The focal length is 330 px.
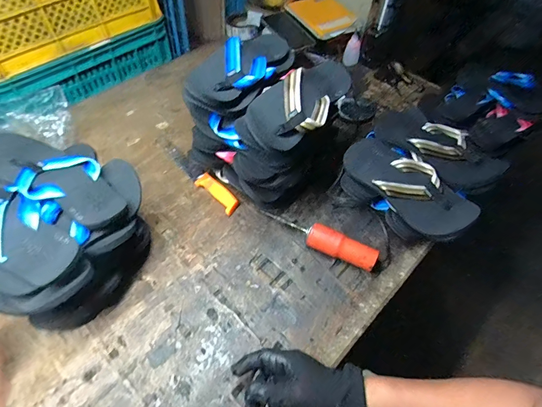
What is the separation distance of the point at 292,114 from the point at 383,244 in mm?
300

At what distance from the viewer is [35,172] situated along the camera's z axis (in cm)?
51.4

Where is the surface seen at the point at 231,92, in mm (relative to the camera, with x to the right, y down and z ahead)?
(-64, -181, 543)

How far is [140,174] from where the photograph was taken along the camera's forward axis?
2.379 ft

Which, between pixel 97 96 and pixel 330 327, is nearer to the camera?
pixel 330 327

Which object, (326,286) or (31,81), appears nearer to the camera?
(326,286)

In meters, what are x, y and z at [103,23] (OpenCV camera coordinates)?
(-0.432, -0.465, 0.861)

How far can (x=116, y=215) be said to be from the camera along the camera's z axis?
0.51 meters

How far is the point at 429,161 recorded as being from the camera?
598mm

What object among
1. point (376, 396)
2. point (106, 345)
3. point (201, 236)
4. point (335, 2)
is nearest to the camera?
point (376, 396)

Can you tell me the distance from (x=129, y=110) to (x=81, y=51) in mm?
199

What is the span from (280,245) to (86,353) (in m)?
0.36

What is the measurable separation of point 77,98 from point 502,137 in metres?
1.07

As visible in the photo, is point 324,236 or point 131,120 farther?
point 131,120

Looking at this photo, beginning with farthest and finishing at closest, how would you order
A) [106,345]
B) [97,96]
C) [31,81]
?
[97,96] > [31,81] > [106,345]

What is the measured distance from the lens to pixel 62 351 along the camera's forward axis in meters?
0.51

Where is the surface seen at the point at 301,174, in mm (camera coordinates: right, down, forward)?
(62, -59, 683)

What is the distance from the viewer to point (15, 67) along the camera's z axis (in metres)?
0.77

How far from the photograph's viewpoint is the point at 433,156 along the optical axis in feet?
1.98

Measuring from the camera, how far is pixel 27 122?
72.3cm

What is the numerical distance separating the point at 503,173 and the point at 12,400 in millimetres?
848

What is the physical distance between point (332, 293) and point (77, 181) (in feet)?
1.49

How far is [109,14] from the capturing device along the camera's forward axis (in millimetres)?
862
